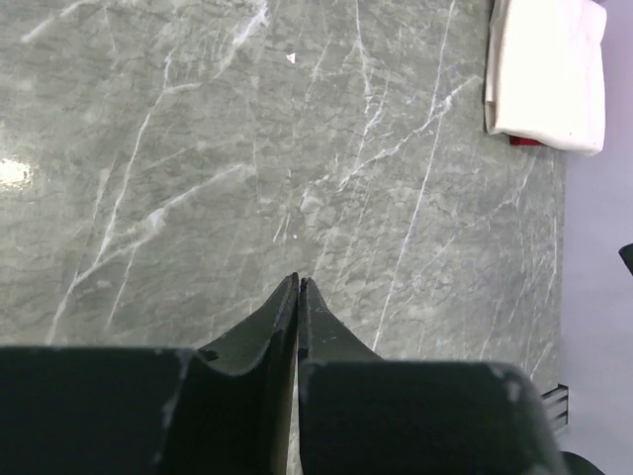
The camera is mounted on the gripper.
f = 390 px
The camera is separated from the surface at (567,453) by 486 mm.
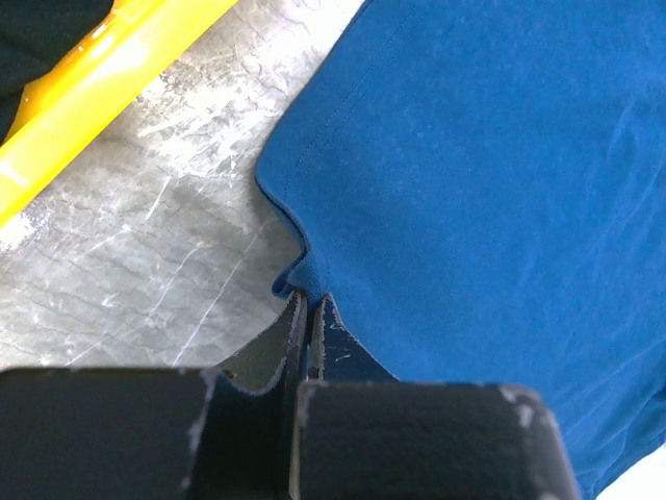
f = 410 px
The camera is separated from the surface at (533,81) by 257 mm.
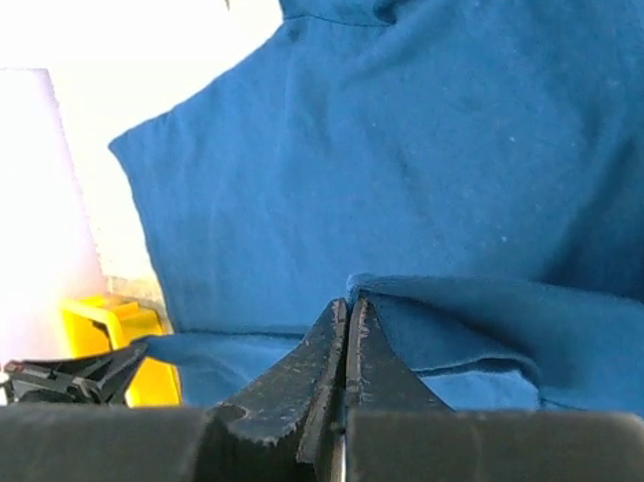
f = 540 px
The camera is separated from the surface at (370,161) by 333 mm.
